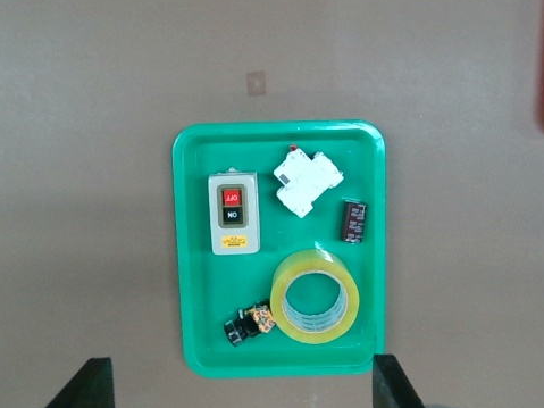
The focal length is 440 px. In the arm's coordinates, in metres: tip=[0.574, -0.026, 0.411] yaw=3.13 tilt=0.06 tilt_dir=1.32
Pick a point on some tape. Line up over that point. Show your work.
Tape: at (320, 329)
Where the gripper would land: (269, 200)
Error right in the image ≈ 0.063 m
Error up in the image ≈ -0.158 m
Image right, in the arm's axes = (cos(yaw), sin(yaw)) = (cos(3.13), sin(3.13)) = (-1.000, 0.012)
Image up, in the arm's axes = (-sin(yaw), cos(yaw)) = (-0.012, -1.000)
Move = error right × image right + error up × image up = 0.063 × (-1.000, 0.012) + (-0.158) × (-0.012, -1.000) = (-0.061, 0.159) m
Target = tip + move = (0.574, -0.026) + (-0.061, 0.159) = (0.513, 0.133) m
Length of the move = √((-0.061)² + 0.159²) = 0.170 m
Lined up already (within 0.02 m)? 0.170 ≥ 0.02, so no
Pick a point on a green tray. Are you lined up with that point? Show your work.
Green tray: at (219, 284)
Where the gripper would land: (269, 200)
Error right in the image ≈ -0.069 m
Error up in the image ≈ -0.113 m
Image right, in the arm's axes = (cos(yaw), sin(yaw)) = (cos(3.13), sin(3.13)) = (-1.000, 0.012)
Image up, in the arm's axes = (-sin(yaw), cos(yaw)) = (-0.012, -1.000)
Move = error right × image right + error up × image up = -0.069 × (-1.000, 0.012) + (-0.113) × (-0.012, -1.000) = (0.070, 0.112) m
Target = tip + move = (0.574, -0.026) + (0.070, 0.112) = (0.644, 0.086) m
Length of the move = √(0.070² + 0.112²) = 0.132 m
Lined up (within 0.02 m)? 0.132 ≥ 0.02, so no
